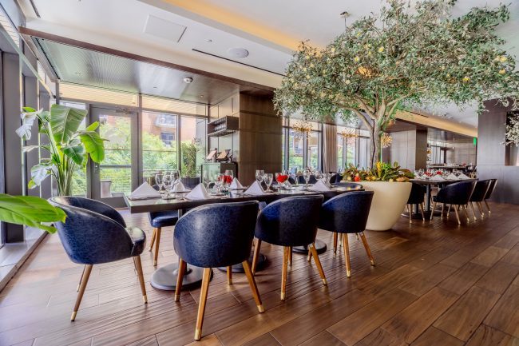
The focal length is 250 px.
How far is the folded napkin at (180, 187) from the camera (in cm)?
274.8
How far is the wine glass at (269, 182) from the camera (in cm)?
282.1
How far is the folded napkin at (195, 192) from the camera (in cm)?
229.1
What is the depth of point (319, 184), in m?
3.118
